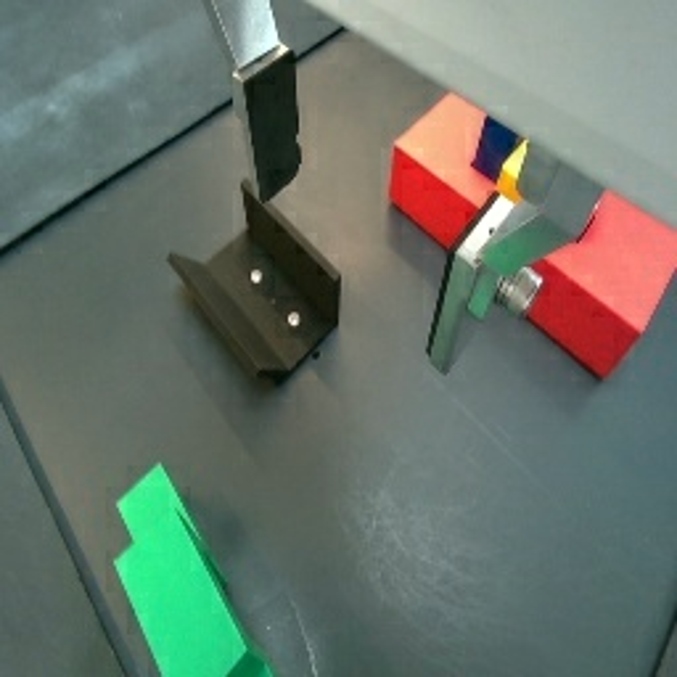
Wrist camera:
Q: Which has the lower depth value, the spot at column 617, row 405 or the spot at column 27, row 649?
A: the spot at column 27, row 649
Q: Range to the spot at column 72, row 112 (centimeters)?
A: 42.1 cm
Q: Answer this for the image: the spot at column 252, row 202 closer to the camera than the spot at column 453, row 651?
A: no
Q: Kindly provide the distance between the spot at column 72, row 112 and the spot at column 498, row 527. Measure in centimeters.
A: 49.0 cm
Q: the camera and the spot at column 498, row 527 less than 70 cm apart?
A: yes
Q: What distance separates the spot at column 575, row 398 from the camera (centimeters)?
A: 33.0 cm
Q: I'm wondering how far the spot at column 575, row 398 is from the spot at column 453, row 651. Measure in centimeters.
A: 18.0 cm
